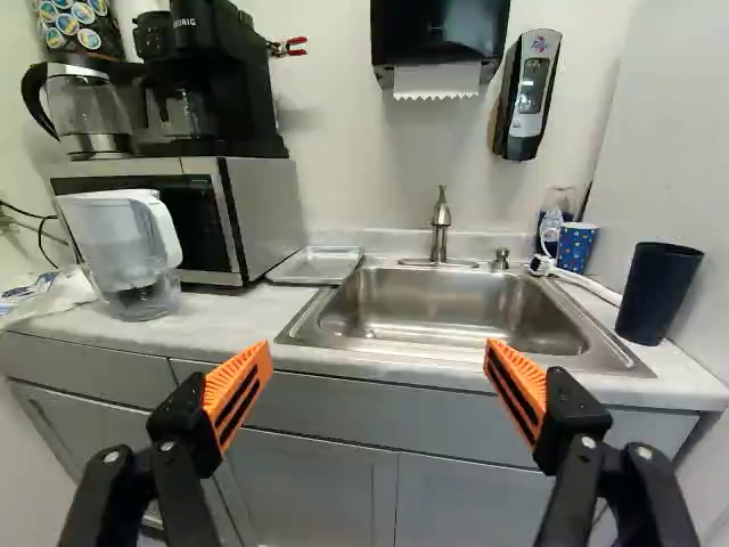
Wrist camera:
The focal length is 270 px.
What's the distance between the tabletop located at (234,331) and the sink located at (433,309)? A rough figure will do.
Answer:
~23 in.
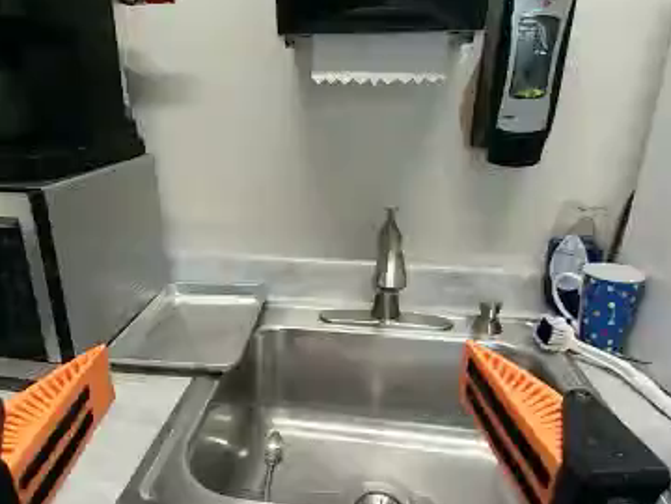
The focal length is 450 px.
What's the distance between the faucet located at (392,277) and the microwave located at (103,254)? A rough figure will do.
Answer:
~18 in.
